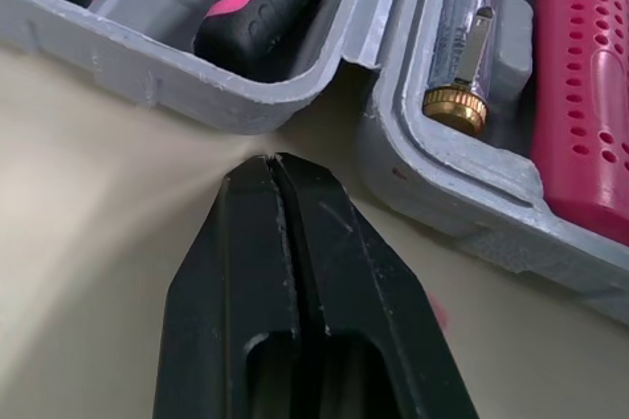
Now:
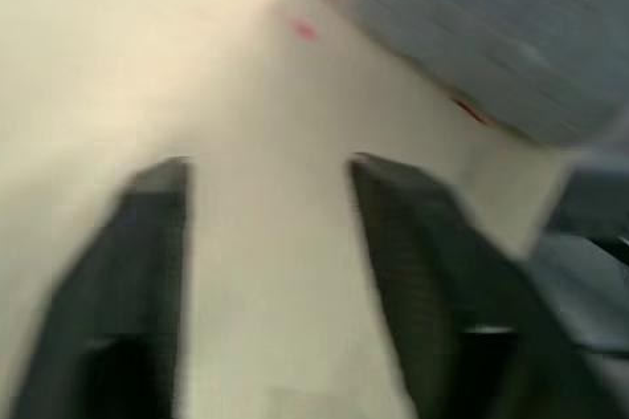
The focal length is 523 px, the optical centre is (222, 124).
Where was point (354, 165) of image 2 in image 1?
on the gripper
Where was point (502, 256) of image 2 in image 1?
on the gripper
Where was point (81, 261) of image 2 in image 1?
on the gripper
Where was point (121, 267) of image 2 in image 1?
on the gripper
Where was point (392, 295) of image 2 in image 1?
on the gripper
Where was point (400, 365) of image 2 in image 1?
on the gripper
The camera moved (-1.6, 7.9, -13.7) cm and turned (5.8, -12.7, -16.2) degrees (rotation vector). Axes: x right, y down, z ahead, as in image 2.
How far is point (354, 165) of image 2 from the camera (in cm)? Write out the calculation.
Same point in image 1: it moves with the camera, so can't triangulate
Depth ≈ 10.0 cm
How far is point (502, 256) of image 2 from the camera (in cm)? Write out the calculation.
Same point in image 1: it moves with the camera, so can't triangulate
Depth ≈ 6.5 cm
